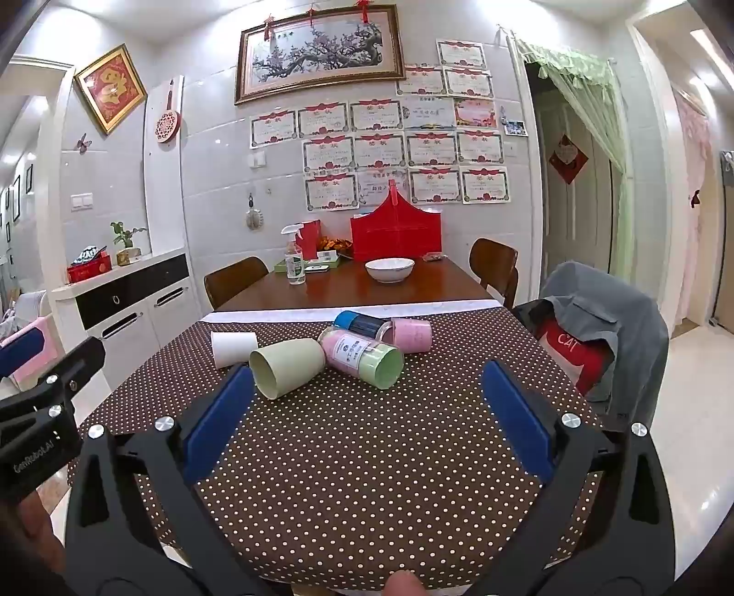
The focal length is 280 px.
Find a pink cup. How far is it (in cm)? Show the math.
Position in the image: (411, 336)
Edge pixels: (384, 334), (432, 338)
Span in pixels = √((432 - 384)² + (338 - 334)²) = 48 px
True span ≈ 8.1 cm
Depth = focal length × true span / span in pixels = 280 × 8.1 / 48 = 47.2 cm
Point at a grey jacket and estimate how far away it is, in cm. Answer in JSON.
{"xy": [595, 305], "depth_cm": 55.3}
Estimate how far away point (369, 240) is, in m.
1.29
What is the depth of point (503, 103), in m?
1.22
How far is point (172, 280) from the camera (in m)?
1.38
